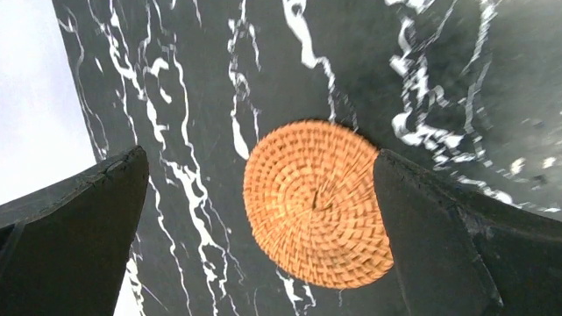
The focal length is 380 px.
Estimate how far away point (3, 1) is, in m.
0.307
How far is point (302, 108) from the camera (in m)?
0.211
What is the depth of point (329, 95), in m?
0.202
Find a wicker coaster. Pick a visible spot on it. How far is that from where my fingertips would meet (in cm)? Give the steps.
Where the fingertips would meet: at (259, 156), depth ≈ 14.9 cm
Wicker coaster: at (309, 195), depth ≈ 21.2 cm
Forward = object depth − fingertip depth = 21.2 − 14.9 = 6.3 cm
Right of the fingertips ≈ 2.7 cm
Down from the fingertips ≈ 2.9 cm
Total distance = √(forward² + right² + down²) = √(6.3² + 2.7² + 2.9²) = 7.4 cm
